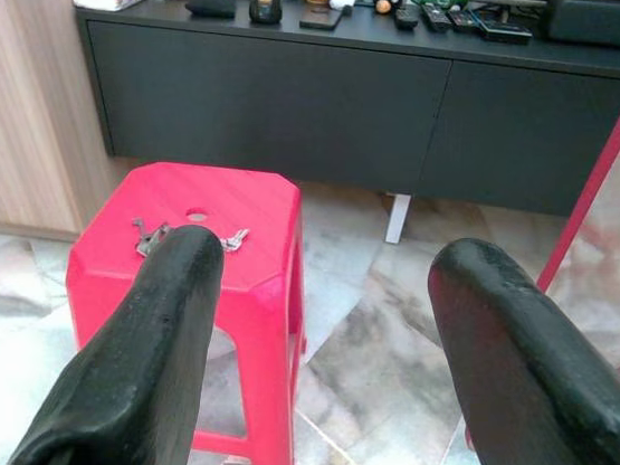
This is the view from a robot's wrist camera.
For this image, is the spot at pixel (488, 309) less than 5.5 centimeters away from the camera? no
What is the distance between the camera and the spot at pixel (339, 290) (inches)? 45.8 inches
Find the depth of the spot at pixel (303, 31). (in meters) 0.936 meters
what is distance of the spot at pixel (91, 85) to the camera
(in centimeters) 103.7 centimeters
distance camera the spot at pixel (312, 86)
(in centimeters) 98.4 centimeters
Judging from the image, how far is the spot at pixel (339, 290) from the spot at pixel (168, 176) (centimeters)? 60.2 centimeters
